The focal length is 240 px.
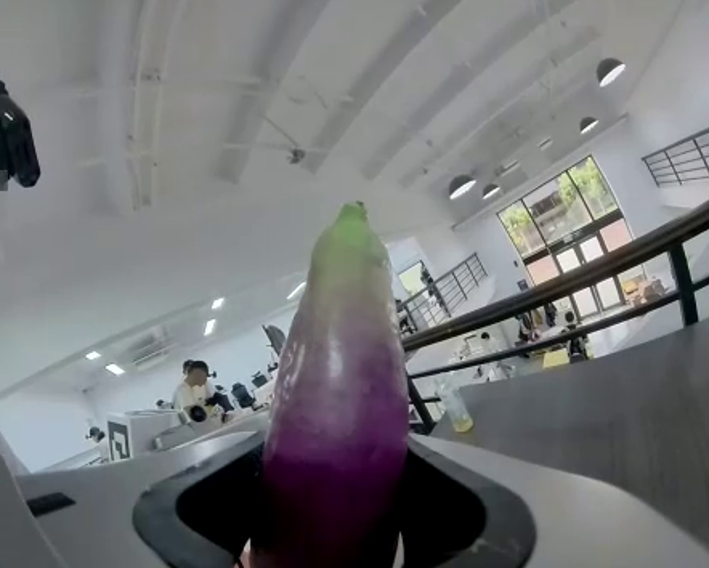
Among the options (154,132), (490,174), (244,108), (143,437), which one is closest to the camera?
(143,437)

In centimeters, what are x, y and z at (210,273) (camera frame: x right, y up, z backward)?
(-149.5, 13.7, -227.9)

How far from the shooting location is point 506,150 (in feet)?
17.97

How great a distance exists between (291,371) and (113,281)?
8.726 feet

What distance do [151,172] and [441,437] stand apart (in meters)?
2.98

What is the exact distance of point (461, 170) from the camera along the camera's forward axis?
6.04 m

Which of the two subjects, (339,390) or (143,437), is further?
(143,437)

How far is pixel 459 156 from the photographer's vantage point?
5.38 meters

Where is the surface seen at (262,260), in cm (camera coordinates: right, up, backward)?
(-109.9, 29.5, -277.0)

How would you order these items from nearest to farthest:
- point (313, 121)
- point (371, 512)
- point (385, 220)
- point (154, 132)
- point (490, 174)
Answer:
point (371, 512) < point (154, 132) < point (313, 121) < point (385, 220) < point (490, 174)

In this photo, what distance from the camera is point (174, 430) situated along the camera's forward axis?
159 millimetres

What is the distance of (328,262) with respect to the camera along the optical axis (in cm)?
8.5

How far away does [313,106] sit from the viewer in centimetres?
278.8

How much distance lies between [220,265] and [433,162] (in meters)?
4.88

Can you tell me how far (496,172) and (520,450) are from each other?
7.37 meters

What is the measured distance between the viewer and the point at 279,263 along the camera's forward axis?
115.30 inches

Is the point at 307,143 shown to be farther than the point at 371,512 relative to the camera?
Yes

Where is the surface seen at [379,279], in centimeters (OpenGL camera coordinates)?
(0.9, 0.2, -8.8)

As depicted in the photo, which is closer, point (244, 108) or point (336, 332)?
point (336, 332)

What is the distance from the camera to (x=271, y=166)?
10.393ft

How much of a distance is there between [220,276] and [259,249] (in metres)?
0.62

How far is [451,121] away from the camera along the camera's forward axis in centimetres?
422.3

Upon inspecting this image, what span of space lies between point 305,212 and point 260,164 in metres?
0.94
